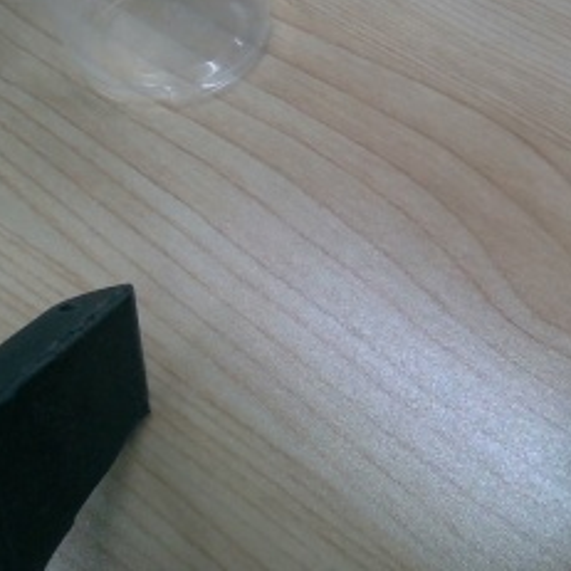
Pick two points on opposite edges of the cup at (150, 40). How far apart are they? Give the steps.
Real size ≈ 5.2 cm
Edge pixels: (63, 40), (265, 40)
Size in the image = 265 - 63 = 202 px
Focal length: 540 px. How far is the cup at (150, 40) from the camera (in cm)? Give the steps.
Distance from the camera = focal length · real size / size in the image = 540 · 5.2 / 202 = 13.9 cm
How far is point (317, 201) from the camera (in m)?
0.116
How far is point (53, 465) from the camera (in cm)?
6.4
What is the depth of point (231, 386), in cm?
9.9
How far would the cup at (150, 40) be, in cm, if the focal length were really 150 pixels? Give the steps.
Distance from the camera = focal length · real size / size in the image = 150 · 5.2 / 202 = 3.9 cm
